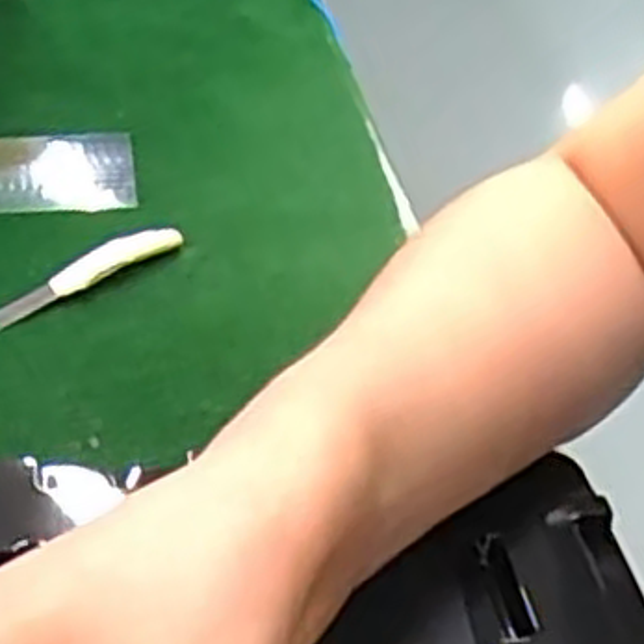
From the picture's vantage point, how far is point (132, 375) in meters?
0.430

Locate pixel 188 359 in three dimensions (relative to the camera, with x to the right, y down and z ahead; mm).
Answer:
(-50, 14, 441)

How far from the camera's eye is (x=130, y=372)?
43.2cm

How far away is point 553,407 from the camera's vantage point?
1.109 feet

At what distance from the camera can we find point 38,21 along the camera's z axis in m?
0.627

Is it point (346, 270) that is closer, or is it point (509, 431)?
point (509, 431)

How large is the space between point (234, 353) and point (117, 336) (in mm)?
45

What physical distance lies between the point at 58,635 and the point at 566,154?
270 millimetres

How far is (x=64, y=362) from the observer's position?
43.1cm

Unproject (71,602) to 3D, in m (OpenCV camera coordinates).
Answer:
(-0.041, 0.047, 0.192)

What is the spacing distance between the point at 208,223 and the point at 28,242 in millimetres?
76

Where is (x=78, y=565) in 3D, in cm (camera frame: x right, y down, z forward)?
(-4.2, 4.2, 20.0)

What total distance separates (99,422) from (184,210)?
129 mm

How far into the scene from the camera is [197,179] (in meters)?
0.531

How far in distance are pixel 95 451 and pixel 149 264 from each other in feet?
0.330

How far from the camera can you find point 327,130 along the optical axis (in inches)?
22.33

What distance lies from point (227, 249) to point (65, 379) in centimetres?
10.2

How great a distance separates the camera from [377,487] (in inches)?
10.09

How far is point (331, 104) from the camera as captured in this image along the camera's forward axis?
1.915 feet
